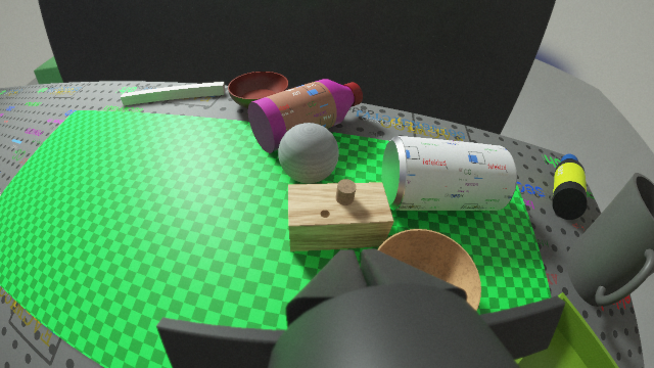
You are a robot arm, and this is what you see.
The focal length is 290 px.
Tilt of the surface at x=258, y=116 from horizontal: 90 deg
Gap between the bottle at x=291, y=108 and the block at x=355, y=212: 6.6 centimetres
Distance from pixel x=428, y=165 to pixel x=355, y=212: 7.1 centimetres
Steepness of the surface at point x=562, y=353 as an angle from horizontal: 0 deg
